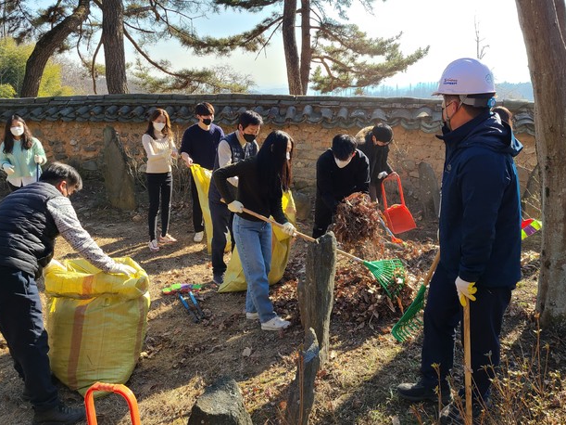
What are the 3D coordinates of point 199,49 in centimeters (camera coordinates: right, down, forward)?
(-237, -462, 1347)

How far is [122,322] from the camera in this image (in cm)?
346

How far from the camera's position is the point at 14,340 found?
9.75 ft

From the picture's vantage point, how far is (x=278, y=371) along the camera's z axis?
353cm

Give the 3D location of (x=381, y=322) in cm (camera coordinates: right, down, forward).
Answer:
(84, 94, 404)

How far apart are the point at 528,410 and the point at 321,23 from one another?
484 inches

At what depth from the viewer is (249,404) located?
3.18 m

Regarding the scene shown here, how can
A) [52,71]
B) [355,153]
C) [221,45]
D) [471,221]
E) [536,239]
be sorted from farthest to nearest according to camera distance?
[52,71]
[221,45]
[536,239]
[355,153]
[471,221]

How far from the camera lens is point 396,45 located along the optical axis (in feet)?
44.4

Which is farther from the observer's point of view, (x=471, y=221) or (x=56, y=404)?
(x=56, y=404)

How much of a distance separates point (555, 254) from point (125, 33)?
13.5 m

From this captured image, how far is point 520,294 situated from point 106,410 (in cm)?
360

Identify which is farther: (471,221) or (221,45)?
(221,45)

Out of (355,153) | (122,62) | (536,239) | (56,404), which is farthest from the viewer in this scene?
(122,62)

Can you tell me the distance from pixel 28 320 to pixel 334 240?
206 cm

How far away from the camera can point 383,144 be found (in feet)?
18.3

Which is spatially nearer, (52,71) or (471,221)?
(471,221)

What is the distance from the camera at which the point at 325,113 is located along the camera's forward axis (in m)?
8.07

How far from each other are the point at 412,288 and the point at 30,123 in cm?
902

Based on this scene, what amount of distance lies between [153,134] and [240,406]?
459 centimetres

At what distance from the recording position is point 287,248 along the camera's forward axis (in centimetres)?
488

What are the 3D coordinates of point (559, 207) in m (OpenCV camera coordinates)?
(1.94, -0.04, 3.34)

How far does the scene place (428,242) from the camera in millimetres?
6381
